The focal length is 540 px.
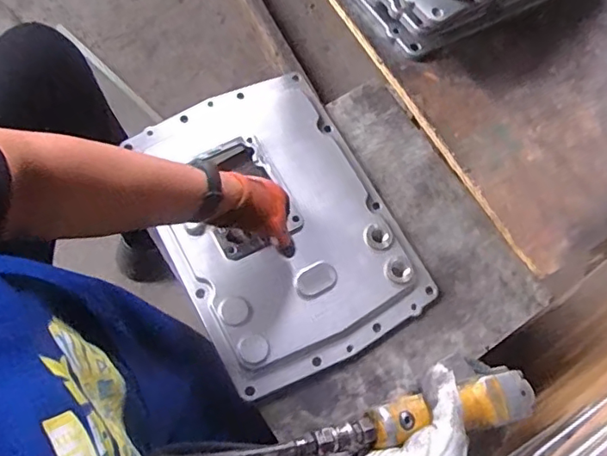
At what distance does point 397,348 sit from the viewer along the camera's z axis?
2.266ft

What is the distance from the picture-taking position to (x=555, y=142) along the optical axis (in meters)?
0.658

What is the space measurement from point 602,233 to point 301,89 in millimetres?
440

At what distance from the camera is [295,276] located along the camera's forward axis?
2.230 ft

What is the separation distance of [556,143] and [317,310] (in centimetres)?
35.3

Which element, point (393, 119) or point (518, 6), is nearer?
point (518, 6)

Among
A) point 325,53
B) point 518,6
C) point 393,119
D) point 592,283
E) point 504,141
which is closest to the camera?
point 504,141

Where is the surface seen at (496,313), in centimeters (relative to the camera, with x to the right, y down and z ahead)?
(25.4, 11.3, 71.8)

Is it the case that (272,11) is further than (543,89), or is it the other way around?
(272,11)

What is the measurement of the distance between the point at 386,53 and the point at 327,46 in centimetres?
67.2

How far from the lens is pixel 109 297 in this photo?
613 mm

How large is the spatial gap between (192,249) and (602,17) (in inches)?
24.88

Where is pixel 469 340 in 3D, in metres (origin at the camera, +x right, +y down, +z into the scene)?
(0.215, 0.145, 0.705)

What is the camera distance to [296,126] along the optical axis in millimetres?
766

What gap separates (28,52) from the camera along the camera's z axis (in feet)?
2.080

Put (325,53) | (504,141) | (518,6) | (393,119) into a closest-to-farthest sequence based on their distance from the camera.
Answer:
(504,141), (518,6), (393,119), (325,53)

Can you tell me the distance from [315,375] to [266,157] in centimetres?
29.3

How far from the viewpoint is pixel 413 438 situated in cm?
45.3

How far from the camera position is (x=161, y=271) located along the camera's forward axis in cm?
105.2

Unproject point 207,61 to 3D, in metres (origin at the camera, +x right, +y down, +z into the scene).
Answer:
(-0.223, -0.385, 1.253)

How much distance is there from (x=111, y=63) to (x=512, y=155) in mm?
936

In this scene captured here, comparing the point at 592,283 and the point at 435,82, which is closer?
the point at 435,82

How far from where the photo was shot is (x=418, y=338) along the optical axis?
0.699 metres
